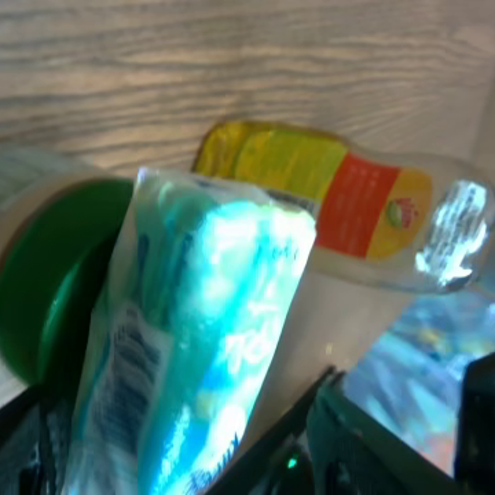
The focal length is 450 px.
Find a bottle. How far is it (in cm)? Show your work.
Pixel: (415, 233)
Endpoints: (378, 285), (405, 154)
Apparent span = √((405 - 378)² + (285 - 154)²) = 134 px
True span ≈ 5.6 cm
Distance from the camera = focal length × true span / apparent span = 450 × 5.6 / 134 = 18.8 cm
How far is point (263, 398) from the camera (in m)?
0.424
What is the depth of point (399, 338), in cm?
92.2
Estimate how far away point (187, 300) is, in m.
0.082
